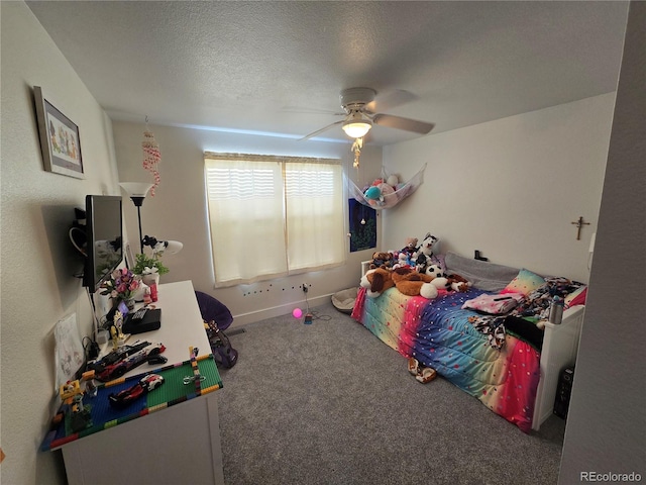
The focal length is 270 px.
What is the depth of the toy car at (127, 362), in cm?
124.9
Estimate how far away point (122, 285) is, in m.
1.636
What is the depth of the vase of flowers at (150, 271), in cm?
202.7
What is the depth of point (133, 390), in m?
1.078
